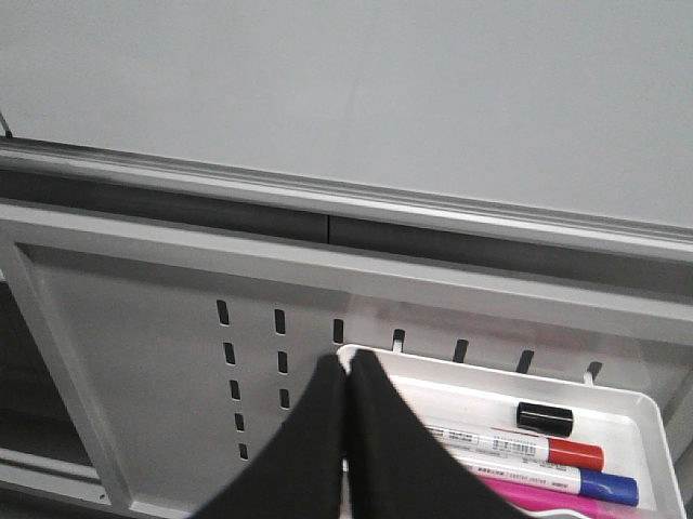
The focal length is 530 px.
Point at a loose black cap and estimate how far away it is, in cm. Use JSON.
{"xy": [544, 417], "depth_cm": 34.4}
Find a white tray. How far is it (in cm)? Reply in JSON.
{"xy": [639, 415], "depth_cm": 34.2}
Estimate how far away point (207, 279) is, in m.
0.351
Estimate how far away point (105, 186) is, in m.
0.311
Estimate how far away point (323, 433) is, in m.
0.081
